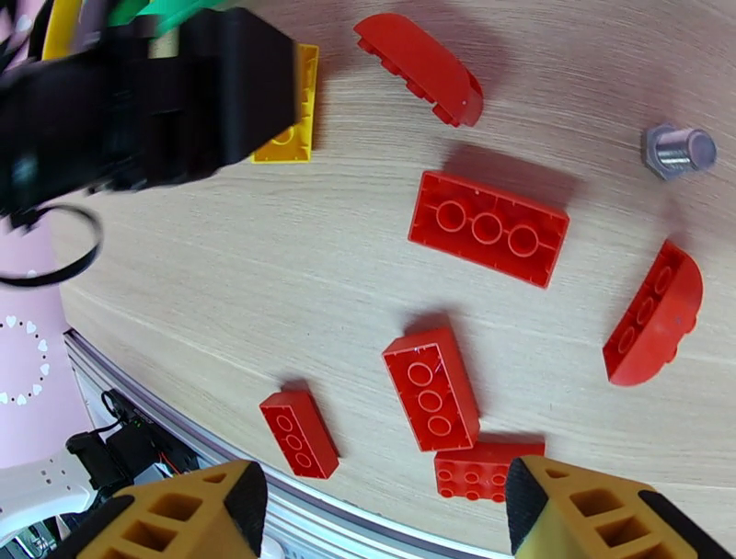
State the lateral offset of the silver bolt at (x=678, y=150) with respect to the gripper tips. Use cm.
right: 10.6
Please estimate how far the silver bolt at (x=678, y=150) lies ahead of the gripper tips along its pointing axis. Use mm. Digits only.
54
